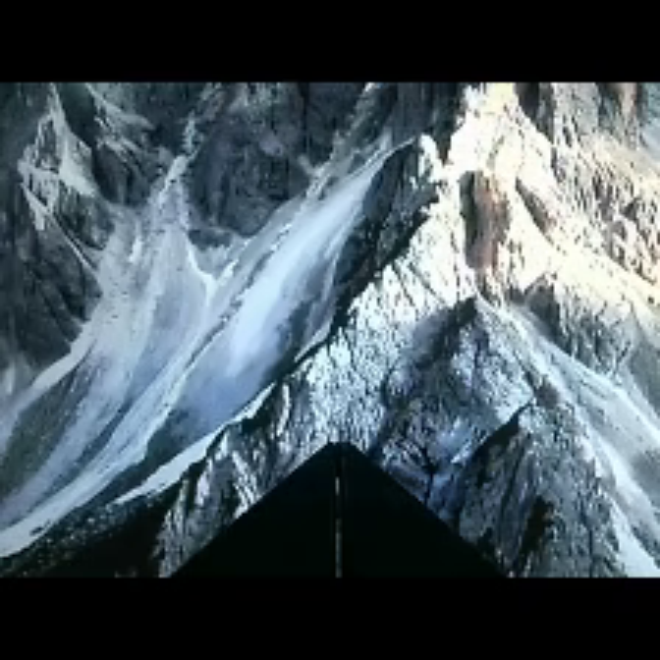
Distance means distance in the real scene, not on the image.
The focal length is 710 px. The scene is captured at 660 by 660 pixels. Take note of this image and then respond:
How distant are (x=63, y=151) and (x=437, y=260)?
282 millimetres

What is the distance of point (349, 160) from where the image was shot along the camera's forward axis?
0.480m

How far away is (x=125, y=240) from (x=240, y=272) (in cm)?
8.8

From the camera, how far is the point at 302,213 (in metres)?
0.483

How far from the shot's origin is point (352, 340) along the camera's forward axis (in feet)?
1.546

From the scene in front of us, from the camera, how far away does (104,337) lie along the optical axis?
498 mm

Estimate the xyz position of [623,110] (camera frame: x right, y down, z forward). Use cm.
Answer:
(20.1, -14.8, 45.1)

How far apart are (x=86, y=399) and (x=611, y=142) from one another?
1.276 ft

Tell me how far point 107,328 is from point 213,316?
0.253 feet

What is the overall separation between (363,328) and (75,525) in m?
0.241

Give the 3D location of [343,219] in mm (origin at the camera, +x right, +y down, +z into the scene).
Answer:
(24, -83, 477)

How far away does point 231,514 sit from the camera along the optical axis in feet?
1.541

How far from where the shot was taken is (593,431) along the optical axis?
44.7 centimetres

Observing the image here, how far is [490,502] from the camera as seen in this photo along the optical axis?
1.481 feet

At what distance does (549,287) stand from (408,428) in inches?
5.08

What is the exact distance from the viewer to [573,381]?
0.451 metres

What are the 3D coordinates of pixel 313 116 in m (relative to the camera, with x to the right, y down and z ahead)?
(0.004, -0.155, 0.486)

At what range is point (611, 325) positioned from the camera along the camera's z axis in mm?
451
